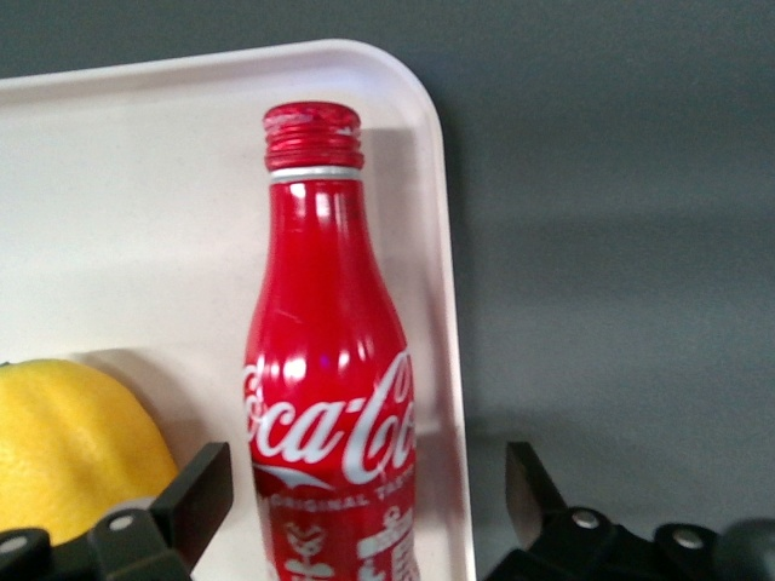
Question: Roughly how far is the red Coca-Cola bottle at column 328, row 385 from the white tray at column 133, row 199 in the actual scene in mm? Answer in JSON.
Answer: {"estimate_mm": 109}

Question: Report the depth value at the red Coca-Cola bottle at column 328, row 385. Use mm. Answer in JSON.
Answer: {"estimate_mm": 121}

